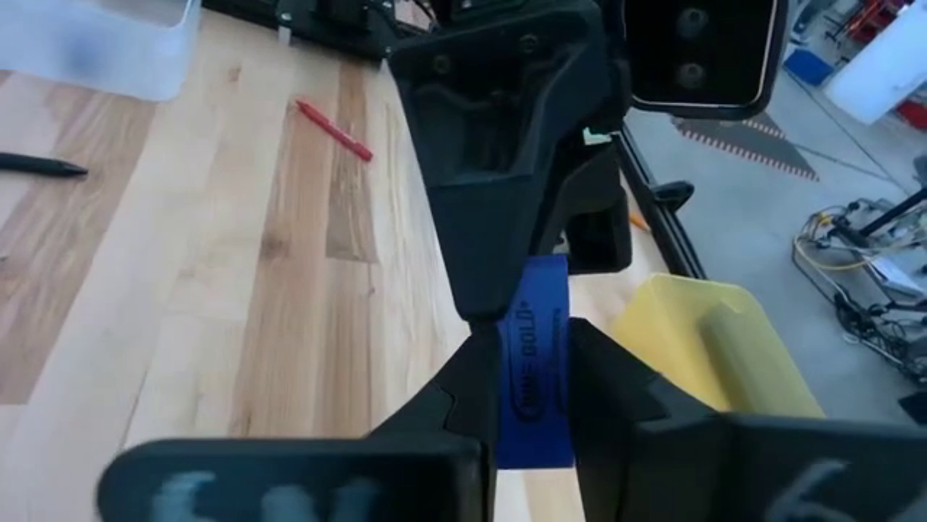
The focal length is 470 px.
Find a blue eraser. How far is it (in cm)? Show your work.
Location: (539, 360)
Edge pixels: (535, 257), (535, 469)
Apparent size = 469 − 257 = 212 px
Actual size ≈ 4.7 cm
Distance from the camera = focal length × actual size ÷ apparent size = 470 × 4.7 ÷ 212 = 10.4 cm
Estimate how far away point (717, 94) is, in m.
0.158
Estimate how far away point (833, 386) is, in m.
2.004
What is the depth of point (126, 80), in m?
0.348
